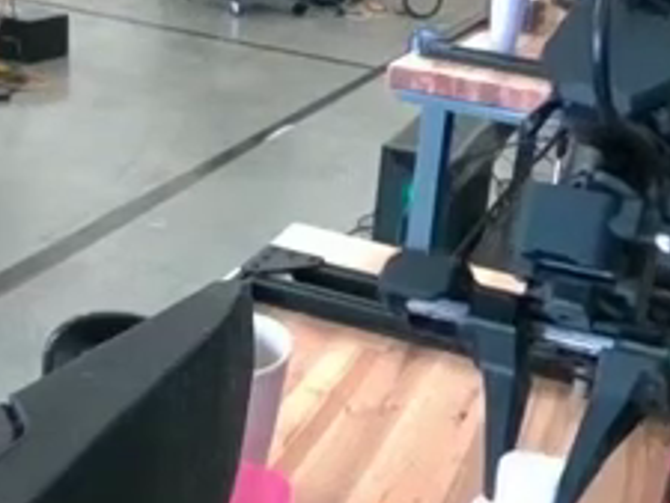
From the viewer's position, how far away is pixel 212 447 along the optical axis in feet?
0.307

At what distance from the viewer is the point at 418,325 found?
496 mm

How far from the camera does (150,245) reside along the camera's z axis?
10.278 feet

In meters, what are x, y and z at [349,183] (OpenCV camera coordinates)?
(0.069, -0.273, 3.814)

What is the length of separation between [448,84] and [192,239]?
4.957ft

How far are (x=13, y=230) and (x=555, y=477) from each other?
2.944m

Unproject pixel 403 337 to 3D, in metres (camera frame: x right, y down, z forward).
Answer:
(0.064, 0.077, 0.874)

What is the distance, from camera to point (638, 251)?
1.354ft

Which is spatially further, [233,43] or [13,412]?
[233,43]

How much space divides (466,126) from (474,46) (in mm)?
180

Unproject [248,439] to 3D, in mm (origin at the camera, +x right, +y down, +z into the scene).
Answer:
(-51, 115, 613)

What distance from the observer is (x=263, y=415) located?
2.025 feet

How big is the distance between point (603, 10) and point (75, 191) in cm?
326.2

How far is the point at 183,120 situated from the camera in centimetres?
426.5

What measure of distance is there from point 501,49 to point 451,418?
4.821 feet

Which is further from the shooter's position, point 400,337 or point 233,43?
point 233,43

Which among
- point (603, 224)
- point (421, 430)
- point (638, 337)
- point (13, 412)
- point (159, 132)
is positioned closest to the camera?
point (13, 412)

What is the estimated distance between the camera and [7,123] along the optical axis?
13.288 ft

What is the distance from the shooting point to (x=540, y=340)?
0.454 meters

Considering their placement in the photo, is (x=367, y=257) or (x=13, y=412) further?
(x=367, y=257)

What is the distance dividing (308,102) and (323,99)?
10.6 cm

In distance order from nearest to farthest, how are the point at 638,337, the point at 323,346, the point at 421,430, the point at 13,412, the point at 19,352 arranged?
the point at 13,412
the point at 638,337
the point at 421,430
the point at 323,346
the point at 19,352

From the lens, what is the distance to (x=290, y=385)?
793 millimetres
